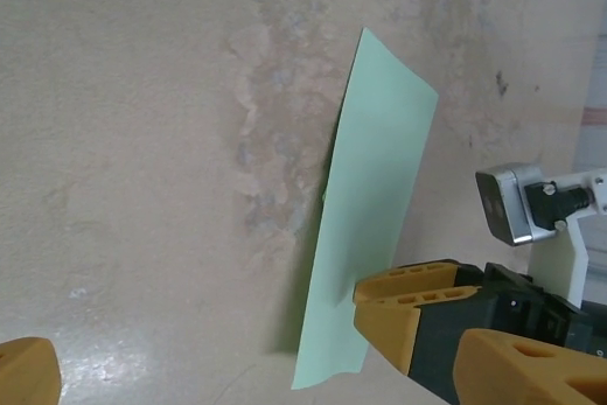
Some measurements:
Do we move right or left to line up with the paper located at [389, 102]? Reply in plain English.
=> It's right for the paper.
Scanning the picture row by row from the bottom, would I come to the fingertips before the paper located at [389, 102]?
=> Yes.
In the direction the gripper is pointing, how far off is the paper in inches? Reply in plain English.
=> Roughly 8.2 in ahead of the tips.
